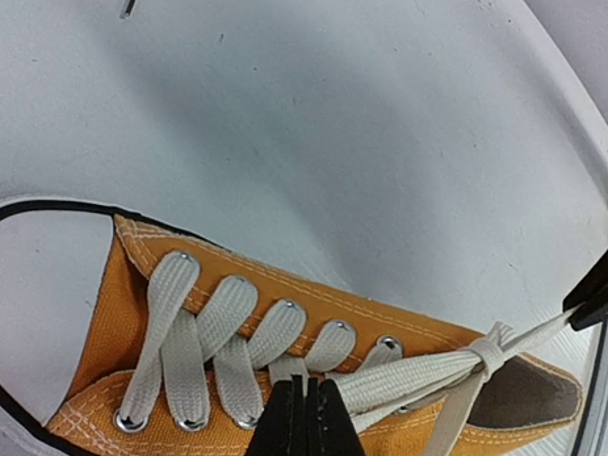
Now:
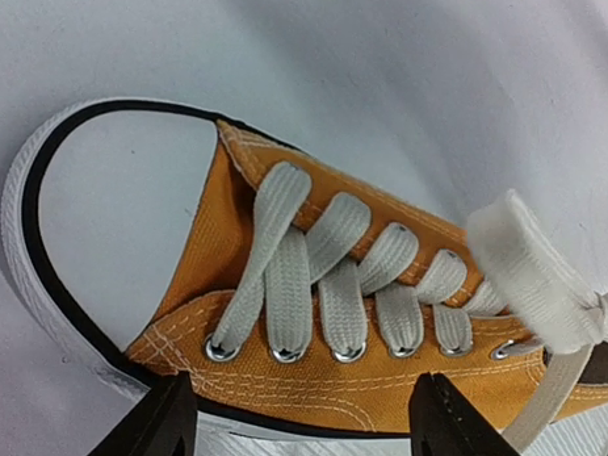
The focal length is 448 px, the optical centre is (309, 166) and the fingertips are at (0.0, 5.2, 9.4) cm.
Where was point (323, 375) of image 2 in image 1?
[229, 441]
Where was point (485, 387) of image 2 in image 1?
[396, 441]
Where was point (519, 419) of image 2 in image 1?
out of view
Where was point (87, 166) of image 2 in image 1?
out of view
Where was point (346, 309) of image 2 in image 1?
[239, 382]
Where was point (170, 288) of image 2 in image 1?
[78, 370]
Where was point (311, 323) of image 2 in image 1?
[209, 397]
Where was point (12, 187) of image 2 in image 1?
out of view
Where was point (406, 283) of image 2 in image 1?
[295, 354]
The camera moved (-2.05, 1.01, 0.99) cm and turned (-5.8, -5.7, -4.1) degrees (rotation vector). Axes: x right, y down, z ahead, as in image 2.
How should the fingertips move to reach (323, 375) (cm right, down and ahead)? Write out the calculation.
Match in image 1: (229, 441)
Lens distortion: too large to triangulate
Depth: about 11.0 cm
Right of the camera: about 0.4 cm
Down from the camera: about 5.5 cm
From the fingertips = (right, down, depth) - fingertips = (0.4, 5.5, 11.0) - (0.0, 5.2, 9.4) = (0.4, 0.3, 1.6) cm
Between the fingers? maybe
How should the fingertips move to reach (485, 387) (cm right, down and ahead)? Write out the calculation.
Match in image 1: (396, 441)
Lens distortion: too large to triangulate
Depth: about 12.6 cm
Right of the camera: about 5.7 cm
Down from the camera: about 7.2 cm
From the fingertips = (right, down, depth) - fingertips = (5.7, 7.2, 12.6) - (0.0, 5.2, 9.4) = (5.7, 2.0, 3.2) cm
Between the fingers? no
